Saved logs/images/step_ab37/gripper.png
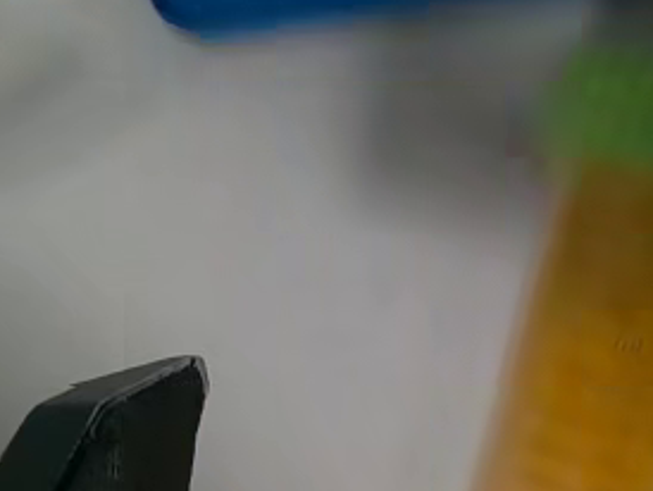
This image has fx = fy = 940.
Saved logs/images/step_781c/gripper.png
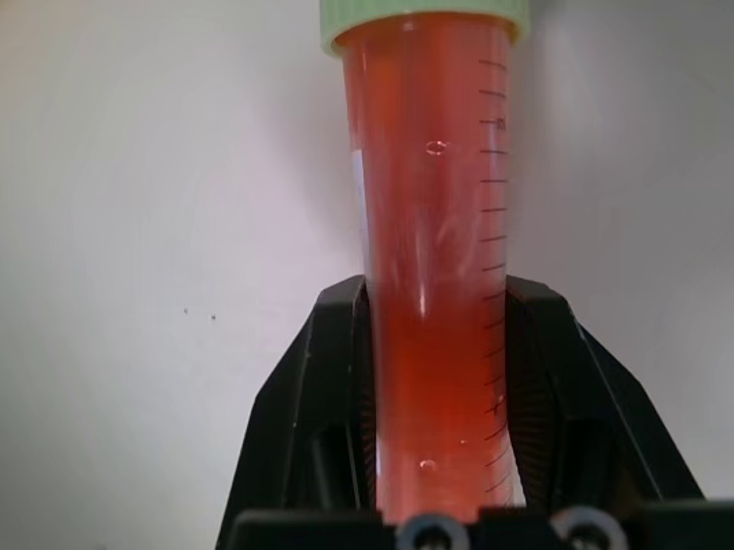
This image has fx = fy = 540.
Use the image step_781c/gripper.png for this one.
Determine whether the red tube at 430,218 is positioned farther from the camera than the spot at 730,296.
no

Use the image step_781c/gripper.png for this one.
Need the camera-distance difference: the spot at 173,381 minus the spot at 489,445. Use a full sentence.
The additional distance from the camera to the spot at 173,381, beyond the spot at 489,445, is 1.4 inches.

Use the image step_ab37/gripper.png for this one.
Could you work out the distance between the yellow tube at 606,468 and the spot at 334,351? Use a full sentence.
The Euclidean distance from the yellow tube at 606,468 to the spot at 334,351 measures 2.2 inches.

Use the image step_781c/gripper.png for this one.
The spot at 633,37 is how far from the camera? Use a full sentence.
Measured from the camera, the spot at 633,37 is 4.3 inches away.

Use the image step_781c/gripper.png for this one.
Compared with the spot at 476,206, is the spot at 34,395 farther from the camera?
yes

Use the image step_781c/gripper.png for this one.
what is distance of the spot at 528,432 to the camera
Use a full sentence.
The camera's distance to the spot at 528,432 comes out to 3.1 inches.

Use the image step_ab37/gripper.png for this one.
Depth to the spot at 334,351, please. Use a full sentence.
The spot at 334,351 has a depth from the camera of 6.1 inches.

